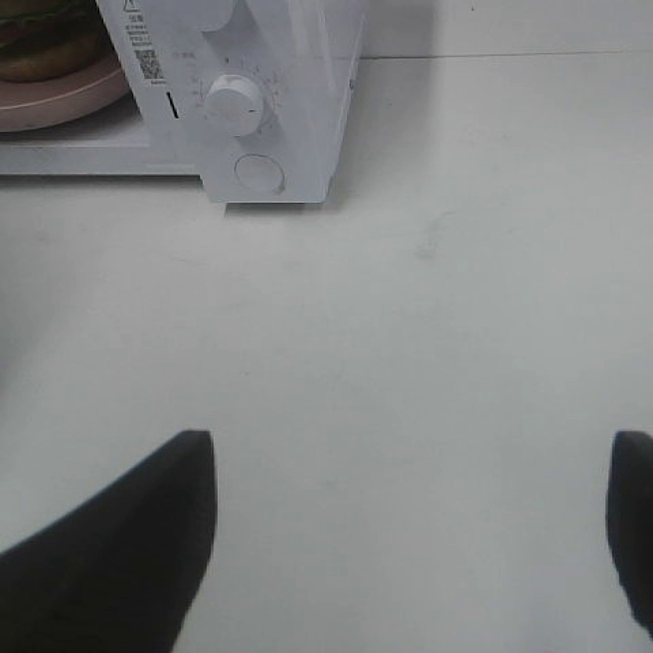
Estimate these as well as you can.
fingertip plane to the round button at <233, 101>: 36.3cm.
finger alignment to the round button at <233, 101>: Left 11.1cm, up 3.5cm.
